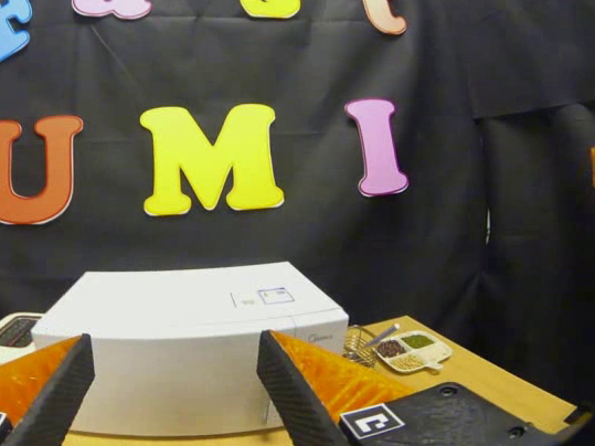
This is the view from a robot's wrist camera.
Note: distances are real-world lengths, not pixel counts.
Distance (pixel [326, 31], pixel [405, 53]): 24.9 cm.
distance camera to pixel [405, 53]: 90.0 cm.
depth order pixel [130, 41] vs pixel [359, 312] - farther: Pixel [359, 312].
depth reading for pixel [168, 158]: 75.5 cm.
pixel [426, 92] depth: 92.5 cm.
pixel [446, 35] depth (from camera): 90.5 cm.
